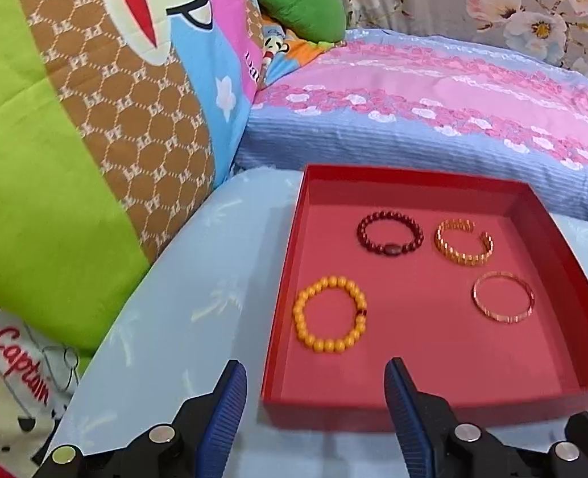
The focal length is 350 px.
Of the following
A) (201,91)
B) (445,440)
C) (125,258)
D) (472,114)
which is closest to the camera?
(445,440)

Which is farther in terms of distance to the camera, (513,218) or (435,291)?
(513,218)

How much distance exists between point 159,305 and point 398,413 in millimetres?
235

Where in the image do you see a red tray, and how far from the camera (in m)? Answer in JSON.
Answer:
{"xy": [426, 337], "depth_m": 0.240}

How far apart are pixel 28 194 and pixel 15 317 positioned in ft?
0.34

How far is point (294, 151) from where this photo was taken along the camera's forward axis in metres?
0.49

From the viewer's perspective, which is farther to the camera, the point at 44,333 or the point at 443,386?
the point at 44,333

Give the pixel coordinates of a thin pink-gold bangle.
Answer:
(502, 298)

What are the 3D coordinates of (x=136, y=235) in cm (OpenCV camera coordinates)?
(-14.5, -0.5, 29.9)

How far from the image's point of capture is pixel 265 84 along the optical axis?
22.42 inches

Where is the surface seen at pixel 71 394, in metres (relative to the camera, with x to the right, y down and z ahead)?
(-0.213, 0.138, 0.256)

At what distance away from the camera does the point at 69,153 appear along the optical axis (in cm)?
23.4

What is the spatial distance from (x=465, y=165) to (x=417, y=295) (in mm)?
232

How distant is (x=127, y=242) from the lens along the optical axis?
29.0 centimetres

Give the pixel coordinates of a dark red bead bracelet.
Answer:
[390,238]

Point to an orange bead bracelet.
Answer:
(329, 313)

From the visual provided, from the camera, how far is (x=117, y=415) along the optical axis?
0.20 metres

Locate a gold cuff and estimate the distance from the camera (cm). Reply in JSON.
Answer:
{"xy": [464, 242], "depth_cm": 31.4}

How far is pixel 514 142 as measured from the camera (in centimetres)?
41.7

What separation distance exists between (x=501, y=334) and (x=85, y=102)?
0.39 metres

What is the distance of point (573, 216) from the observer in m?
0.37

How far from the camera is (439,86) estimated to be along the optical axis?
0.58 m
